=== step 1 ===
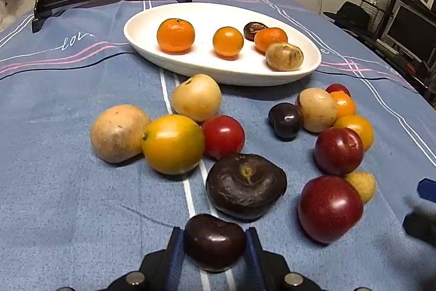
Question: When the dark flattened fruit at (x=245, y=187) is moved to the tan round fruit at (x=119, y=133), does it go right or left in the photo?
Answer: left

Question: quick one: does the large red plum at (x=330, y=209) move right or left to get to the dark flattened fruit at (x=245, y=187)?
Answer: left

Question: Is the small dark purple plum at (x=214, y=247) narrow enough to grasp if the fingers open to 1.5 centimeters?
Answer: no

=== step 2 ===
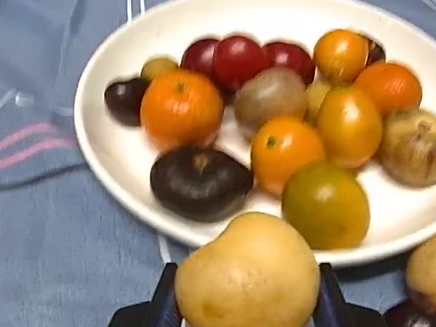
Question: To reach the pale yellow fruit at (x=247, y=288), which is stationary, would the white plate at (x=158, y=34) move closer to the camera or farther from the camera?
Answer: closer

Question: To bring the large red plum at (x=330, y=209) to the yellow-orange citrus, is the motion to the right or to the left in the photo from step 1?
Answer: left

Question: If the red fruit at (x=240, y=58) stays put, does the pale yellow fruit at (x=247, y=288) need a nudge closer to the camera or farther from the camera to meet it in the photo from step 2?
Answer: farther

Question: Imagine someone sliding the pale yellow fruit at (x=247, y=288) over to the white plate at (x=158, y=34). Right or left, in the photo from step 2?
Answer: left

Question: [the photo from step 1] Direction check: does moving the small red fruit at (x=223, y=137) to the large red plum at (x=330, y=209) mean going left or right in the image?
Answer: right

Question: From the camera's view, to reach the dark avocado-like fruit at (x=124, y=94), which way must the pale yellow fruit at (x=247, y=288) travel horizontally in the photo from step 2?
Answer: left

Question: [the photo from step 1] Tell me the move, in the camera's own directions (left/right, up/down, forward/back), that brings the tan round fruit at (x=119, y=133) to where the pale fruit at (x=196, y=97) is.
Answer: right 4.7 centimeters / up 3.1 centimeters / forward 3.1 centimeters

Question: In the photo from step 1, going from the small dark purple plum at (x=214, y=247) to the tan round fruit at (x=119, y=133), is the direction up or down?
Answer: up

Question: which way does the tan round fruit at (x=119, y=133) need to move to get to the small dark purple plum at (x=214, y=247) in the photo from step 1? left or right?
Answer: right

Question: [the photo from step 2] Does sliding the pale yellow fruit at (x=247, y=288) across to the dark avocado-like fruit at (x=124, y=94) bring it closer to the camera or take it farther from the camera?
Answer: farther

